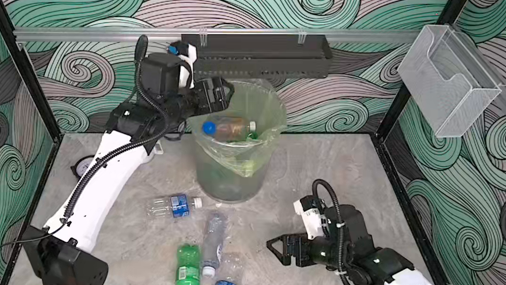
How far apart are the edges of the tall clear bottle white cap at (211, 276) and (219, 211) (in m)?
0.189
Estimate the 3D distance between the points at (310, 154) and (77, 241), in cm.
90.8
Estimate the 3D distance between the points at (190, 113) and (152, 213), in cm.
40.6
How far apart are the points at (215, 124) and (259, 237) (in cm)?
35.5
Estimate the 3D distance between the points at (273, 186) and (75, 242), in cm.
74.7
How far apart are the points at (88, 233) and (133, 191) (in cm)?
60.6
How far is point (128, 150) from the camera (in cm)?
51.2
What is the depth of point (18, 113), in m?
1.041
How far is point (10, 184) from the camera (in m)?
0.995
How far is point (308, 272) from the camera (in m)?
0.909
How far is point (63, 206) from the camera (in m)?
0.486
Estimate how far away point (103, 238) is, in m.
0.970
